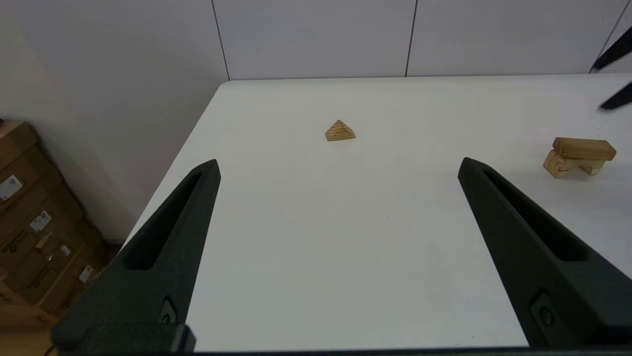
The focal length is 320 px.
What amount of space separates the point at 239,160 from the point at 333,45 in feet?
1.164

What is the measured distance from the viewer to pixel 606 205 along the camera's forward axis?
0.397 metres

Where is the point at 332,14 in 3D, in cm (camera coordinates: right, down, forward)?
(2.2, -33.8, 64.0)

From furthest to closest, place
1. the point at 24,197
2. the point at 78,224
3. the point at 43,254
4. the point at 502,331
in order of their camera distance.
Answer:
the point at 78,224
the point at 43,254
the point at 24,197
the point at 502,331

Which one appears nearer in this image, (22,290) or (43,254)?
(22,290)

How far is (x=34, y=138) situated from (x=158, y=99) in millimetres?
454

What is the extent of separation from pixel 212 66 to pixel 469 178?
28.12 inches

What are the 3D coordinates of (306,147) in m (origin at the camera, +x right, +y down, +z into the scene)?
(-0.023, -0.056, 0.512)

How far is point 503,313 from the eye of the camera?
295 mm

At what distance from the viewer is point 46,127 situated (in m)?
0.888

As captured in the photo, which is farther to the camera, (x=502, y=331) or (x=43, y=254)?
(x=43, y=254)

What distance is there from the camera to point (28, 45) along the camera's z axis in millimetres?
734

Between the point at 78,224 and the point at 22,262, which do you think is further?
the point at 78,224

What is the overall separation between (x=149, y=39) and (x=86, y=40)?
0.140 m

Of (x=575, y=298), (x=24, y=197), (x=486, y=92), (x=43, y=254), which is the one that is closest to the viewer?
(x=575, y=298)

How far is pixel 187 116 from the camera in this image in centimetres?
79.7

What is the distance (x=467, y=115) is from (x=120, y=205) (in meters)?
1.112

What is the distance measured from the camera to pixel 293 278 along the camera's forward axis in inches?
12.98

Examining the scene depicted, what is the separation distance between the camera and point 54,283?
0.993m

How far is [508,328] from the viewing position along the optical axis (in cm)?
28.5

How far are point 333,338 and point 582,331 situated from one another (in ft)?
0.807

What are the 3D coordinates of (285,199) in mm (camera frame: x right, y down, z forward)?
(-47, 22, 421)

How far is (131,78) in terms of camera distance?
29.00 inches
